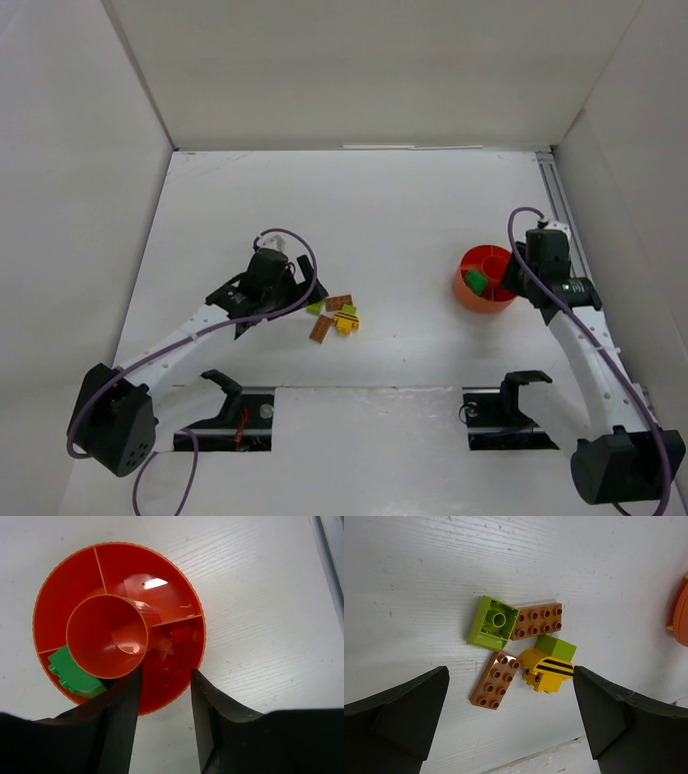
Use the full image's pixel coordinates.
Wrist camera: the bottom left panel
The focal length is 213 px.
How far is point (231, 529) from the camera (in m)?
0.249
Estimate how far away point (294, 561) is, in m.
0.250
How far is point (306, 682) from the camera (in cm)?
27.0
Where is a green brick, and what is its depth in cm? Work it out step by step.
Location: (72, 674)
Edges: (63, 686), (81, 669)
Apparent span = sqrt((81 - 63)^2 + (686 - 669)^2) = 25 px
True span: about 2.0 cm
Distance from the camera = focal length * true span / apparent span = 213 * 2.0 / 25 = 17.0 cm
